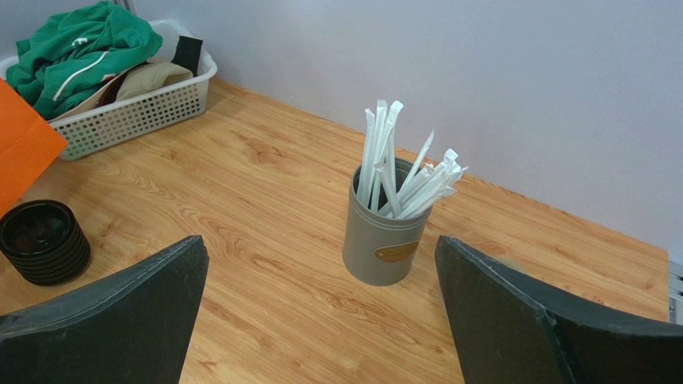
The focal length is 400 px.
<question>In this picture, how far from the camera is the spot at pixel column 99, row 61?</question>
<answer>637 millimeters or so.</answer>
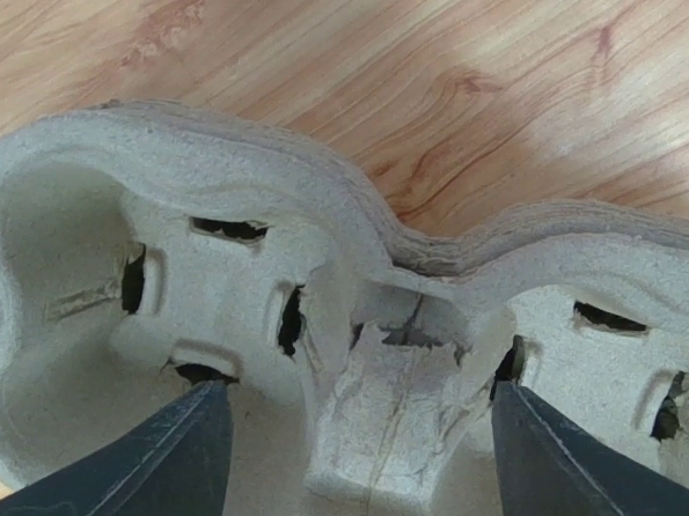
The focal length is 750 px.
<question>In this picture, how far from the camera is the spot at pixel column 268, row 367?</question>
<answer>207 millimeters or so.</answer>
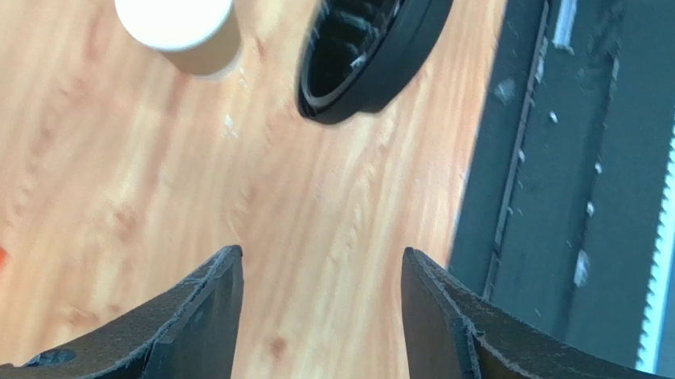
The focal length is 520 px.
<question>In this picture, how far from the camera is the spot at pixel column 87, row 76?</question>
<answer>480 millimeters or so.</answer>
